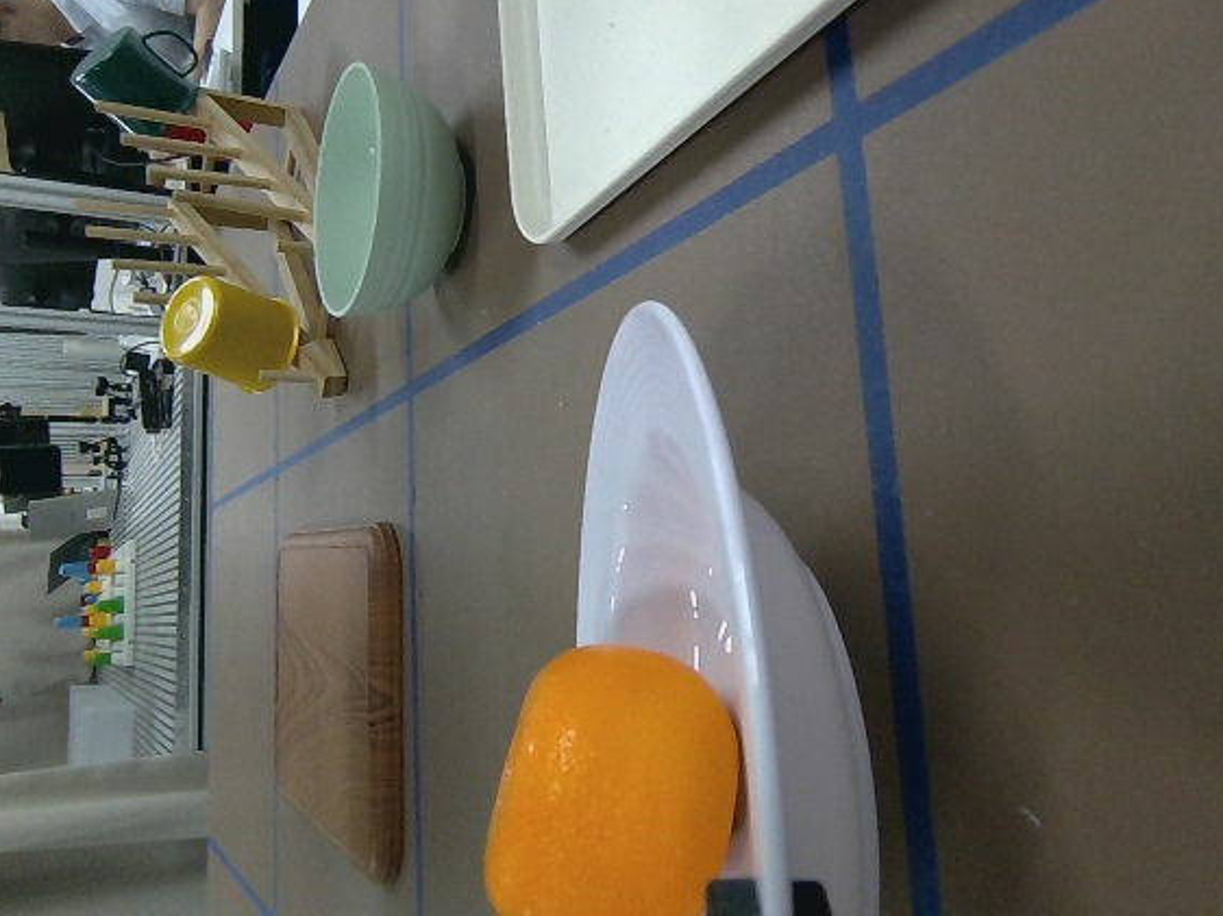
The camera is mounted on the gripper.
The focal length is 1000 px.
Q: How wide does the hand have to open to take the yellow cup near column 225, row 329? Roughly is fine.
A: 0.06 meters
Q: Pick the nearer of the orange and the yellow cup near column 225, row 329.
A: the orange
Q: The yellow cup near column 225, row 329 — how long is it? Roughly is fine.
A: 0.09 meters
